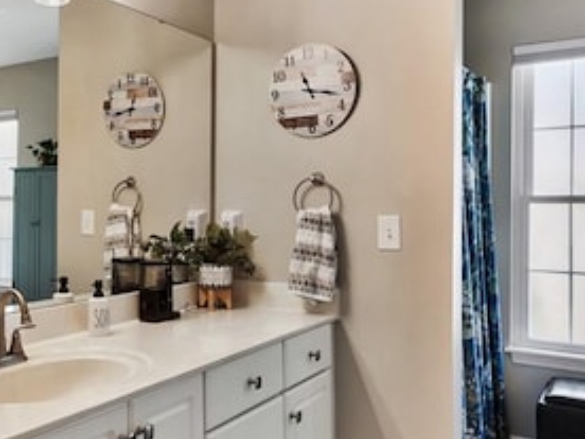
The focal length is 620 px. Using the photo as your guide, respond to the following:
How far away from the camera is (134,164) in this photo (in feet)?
7.75

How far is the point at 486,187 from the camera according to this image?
334 centimetres

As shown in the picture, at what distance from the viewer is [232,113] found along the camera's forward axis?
108 inches

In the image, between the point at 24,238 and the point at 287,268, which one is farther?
the point at 287,268

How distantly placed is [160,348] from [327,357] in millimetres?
825

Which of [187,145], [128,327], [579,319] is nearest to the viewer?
[128,327]

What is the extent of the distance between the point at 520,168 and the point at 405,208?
54.9 inches

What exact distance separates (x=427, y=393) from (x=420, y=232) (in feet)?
1.95

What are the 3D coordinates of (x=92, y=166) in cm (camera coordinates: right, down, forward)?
(-73, -19, 216)

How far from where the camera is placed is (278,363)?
2090 millimetres

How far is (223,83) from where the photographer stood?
2756 mm

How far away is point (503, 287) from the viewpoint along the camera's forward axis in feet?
11.9

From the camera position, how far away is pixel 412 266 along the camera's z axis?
2441 mm

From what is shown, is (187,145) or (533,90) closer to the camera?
(187,145)

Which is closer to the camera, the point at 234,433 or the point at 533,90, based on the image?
the point at 234,433

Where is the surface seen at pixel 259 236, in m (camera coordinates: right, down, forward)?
(-0.15, 0.07, 2.67)

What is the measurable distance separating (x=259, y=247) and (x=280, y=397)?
0.75 m

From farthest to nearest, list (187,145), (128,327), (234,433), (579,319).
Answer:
(579,319) → (187,145) → (128,327) → (234,433)

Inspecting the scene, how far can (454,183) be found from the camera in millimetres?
2390

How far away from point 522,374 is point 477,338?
0.74 metres

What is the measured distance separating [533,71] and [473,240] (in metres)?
1.12

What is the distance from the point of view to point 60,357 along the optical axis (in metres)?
1.70

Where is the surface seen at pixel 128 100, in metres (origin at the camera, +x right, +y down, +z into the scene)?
(-0.64, -0.46, 2.33)
